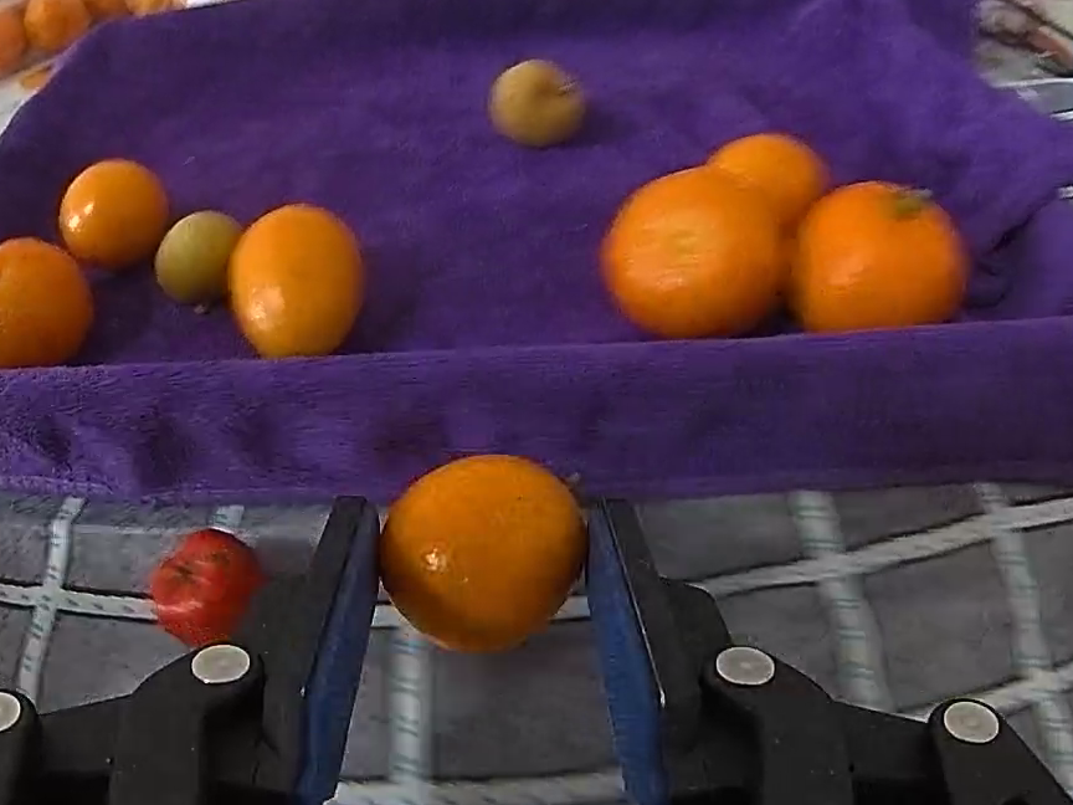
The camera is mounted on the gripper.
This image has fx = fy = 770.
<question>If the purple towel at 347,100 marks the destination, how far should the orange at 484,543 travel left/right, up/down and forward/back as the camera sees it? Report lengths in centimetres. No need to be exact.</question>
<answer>left by 5 cm; up by 12 cm; forward by 16 cm</answer>
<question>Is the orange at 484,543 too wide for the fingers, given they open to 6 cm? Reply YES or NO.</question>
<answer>NO</answer>
